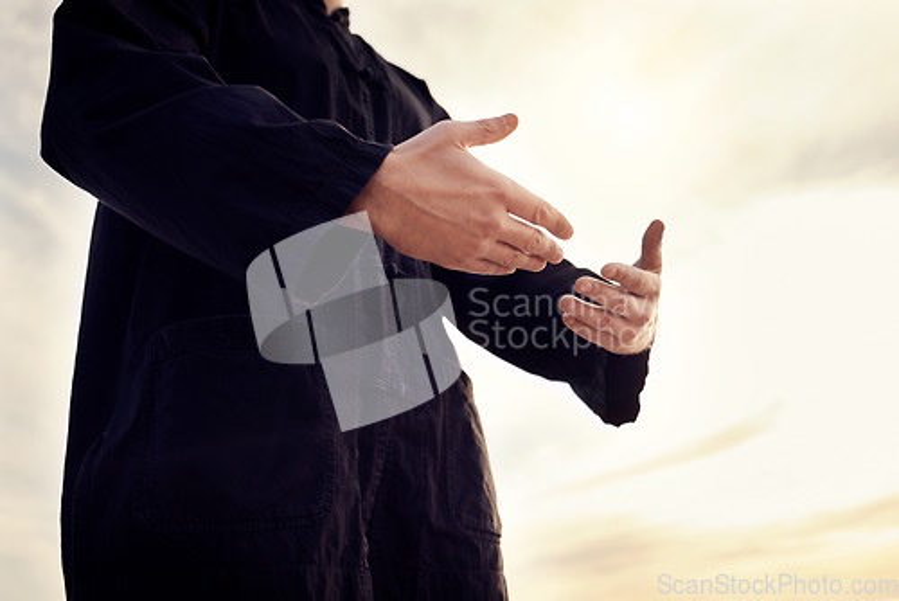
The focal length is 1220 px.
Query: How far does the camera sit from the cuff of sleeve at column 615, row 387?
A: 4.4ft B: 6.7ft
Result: A
